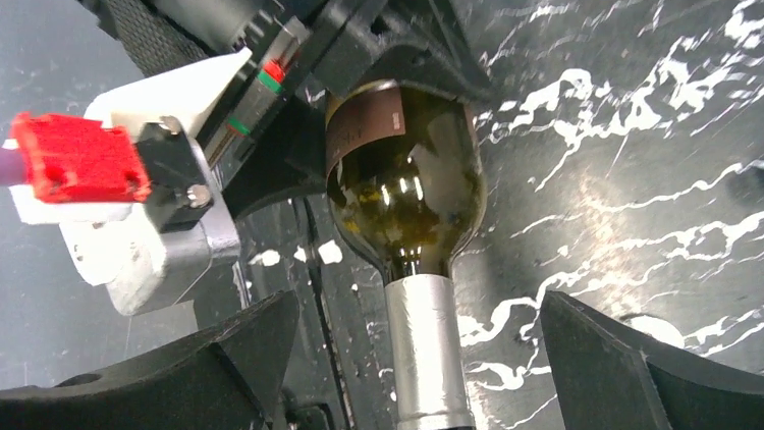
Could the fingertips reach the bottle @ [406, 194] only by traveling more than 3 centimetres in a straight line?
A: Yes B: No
A
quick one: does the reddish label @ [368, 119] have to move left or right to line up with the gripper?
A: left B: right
B
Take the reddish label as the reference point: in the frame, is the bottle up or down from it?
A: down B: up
A
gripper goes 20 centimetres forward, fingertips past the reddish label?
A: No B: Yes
B
